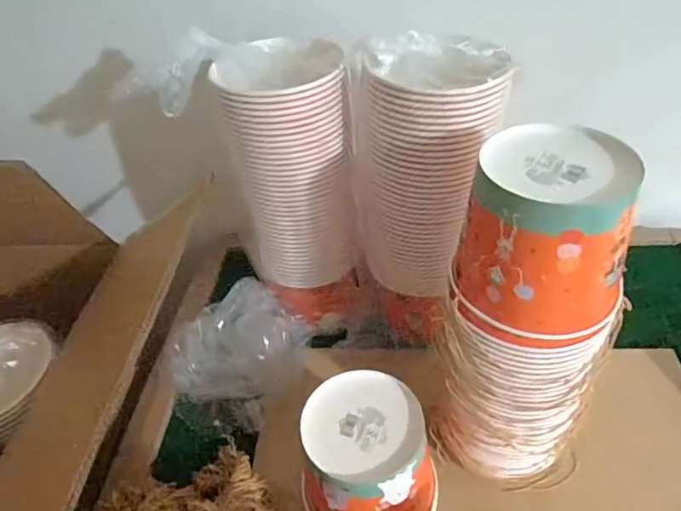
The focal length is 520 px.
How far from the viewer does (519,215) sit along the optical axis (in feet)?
1.367

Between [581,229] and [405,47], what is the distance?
0.291 meters

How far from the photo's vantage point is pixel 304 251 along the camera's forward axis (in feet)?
2.338

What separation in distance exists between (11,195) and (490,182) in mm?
617

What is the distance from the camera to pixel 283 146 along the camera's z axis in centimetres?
62.3

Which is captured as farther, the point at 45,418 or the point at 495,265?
the point at 45,418

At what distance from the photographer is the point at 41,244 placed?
2.421 feet

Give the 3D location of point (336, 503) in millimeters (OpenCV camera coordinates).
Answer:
(-4, 260, 549)

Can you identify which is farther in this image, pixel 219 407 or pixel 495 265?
pixel 219 407

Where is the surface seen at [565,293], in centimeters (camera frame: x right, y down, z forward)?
(19.2, 3.2, 44.6)

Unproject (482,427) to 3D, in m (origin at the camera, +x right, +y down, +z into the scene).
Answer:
(0.161, 0.195, 0.597)

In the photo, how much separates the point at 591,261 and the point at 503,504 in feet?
1.172

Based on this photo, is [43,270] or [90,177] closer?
[43,270]

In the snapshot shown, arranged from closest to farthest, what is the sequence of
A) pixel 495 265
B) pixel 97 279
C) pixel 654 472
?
pixel 495 265, pixel 654 472, pixel 97 279

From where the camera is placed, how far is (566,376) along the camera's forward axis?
1.716ft

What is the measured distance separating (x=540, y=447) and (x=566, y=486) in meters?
0.087

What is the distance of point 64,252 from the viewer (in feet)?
2.507

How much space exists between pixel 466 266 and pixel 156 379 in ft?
1.745

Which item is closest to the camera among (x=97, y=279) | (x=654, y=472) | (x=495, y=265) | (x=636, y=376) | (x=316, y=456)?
(x=495, y=265)

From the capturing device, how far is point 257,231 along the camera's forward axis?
72.0 centimetres

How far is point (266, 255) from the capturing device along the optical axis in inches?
29.35

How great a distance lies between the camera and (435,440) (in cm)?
67.9

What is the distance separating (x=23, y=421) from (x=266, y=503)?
32.1cm
